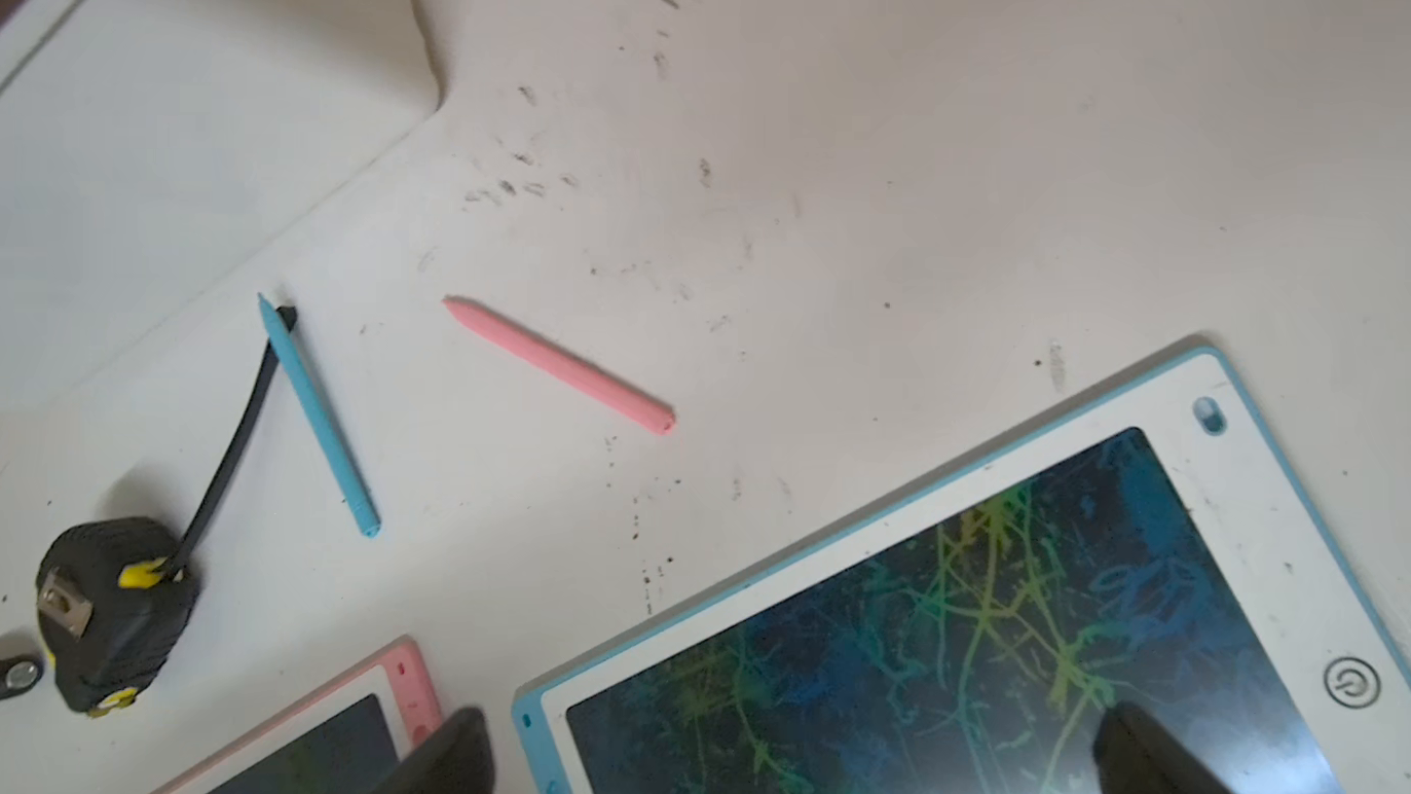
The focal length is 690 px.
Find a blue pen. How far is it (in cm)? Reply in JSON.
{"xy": [273, 325], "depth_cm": 31.5}
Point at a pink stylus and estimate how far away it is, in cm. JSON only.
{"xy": [576, 372], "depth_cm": 27.0}
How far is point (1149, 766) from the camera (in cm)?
8.9
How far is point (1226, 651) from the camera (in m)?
0.196
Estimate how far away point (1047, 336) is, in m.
0.218
